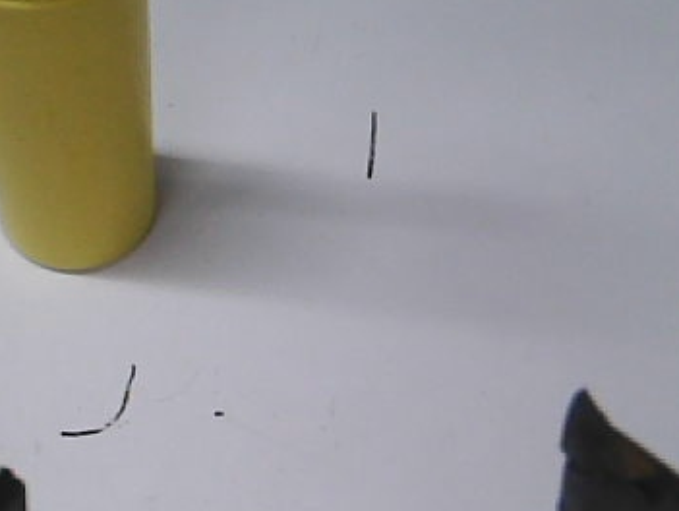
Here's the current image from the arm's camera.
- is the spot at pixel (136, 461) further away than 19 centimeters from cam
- Yes
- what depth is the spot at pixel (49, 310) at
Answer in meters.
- Approx. 0.358 meters
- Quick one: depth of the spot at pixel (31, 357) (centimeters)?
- Approx. 34.6 centimeters
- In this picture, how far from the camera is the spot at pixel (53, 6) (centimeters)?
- Approx. 25.2 centimeters
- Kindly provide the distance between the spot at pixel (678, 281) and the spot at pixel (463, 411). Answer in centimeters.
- Approx. 11.4 centimeters
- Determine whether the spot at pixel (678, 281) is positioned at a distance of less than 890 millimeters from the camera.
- Yes
